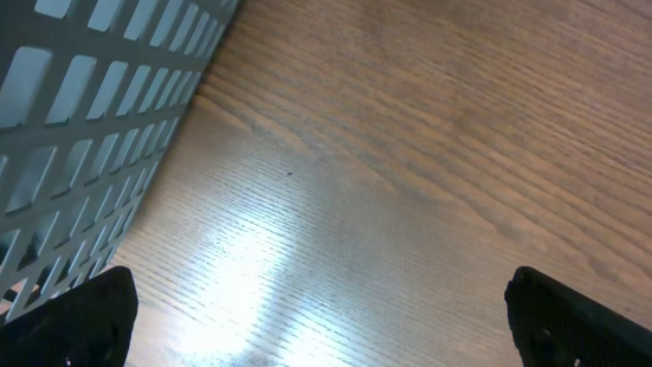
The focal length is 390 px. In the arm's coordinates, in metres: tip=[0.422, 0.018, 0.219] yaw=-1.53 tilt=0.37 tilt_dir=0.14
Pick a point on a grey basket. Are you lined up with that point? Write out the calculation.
Grey basket: at (82, 23)
Going straight down, the gripper lands at: (327, 171)
Gap right in the picture ≈ -0.078 m
Gap up in the picture ≈ 0.073 m
Picture right, in the arm's axes = (cos(yaw), sin(yaw)) = (cos(-1.53), sin(-1.53)) = (0.041, -0.999)
Picture up, in the arm's axes = (-sin(yaw), cos(yaw)) = (0.999, 0.041)
Move = gap right × picture right + gap up × picture up = -0.078 × (0.041, -0.999) + 0.073 × (0.999, 0.041) = (0.070, 0.081) m
New position = tip + move = (0.422, 0.018) + (0.070, 0.081) = (0.492, 0.099) m
Length of the move = √(0.070² + 0.081²) = 0.107 m
Lined up (within 0.02 m)? 0.107 ≥ 0.02, so no
